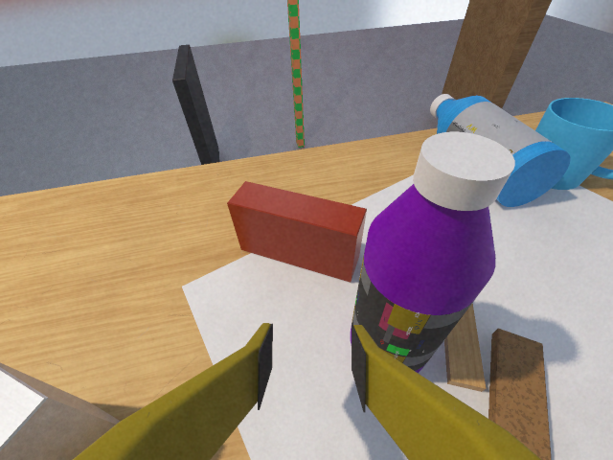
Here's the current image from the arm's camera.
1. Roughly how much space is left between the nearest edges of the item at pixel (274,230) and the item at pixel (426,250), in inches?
Roughly 1.0in
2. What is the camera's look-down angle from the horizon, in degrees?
Roughly 47°
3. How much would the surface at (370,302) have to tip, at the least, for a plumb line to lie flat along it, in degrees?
Roughly 0°
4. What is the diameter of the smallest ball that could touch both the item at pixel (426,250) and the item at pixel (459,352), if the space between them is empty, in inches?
Roughly 0.4in
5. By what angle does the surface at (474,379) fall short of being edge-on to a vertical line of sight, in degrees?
Roughly 89°
